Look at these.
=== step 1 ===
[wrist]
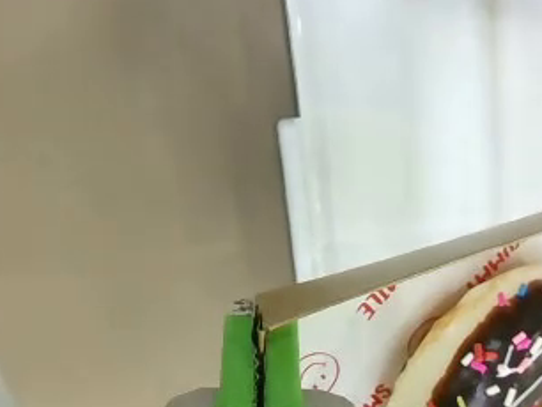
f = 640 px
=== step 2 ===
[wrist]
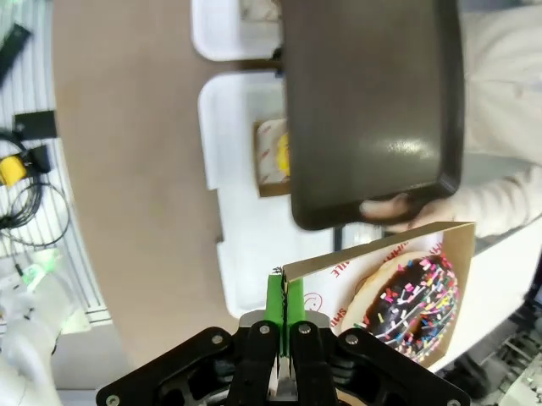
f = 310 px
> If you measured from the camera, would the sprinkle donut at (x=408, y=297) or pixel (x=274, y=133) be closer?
the sprinkle donut at (x=408, y=297)
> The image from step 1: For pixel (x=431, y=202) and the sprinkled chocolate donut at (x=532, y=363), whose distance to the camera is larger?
pixel (x=431, y=202)
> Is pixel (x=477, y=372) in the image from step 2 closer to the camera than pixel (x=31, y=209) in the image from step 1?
no
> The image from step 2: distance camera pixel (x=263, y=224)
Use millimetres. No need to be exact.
around 568 millimetres
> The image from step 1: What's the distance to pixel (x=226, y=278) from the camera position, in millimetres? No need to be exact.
around 465 millimetres
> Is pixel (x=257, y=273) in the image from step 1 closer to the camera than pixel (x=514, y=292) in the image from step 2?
yes
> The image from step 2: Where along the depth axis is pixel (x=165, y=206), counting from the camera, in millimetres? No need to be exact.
around 504 millimetres
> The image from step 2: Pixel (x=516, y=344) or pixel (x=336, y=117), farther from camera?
pixel (x=516, y=344)
